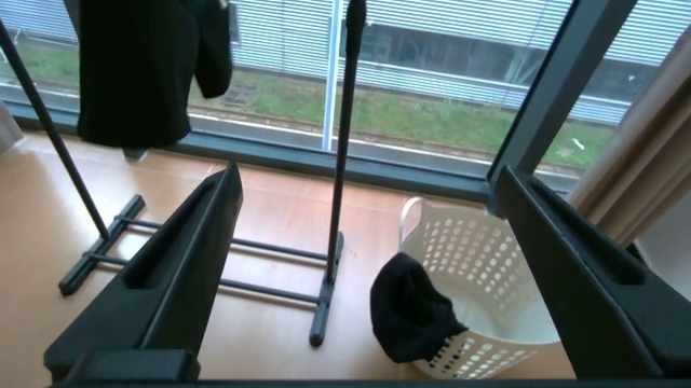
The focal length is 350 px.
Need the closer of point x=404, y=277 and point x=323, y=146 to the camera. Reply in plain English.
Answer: It looks like point x=404, y=277 is nearer.
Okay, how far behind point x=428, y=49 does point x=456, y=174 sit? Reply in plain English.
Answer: About 0.26 meters.
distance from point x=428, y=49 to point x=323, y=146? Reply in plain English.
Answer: 0.55 meters
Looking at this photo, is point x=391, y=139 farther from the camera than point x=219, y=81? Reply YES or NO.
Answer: YES
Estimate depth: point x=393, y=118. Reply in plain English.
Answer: It's about 1.41 meters away.
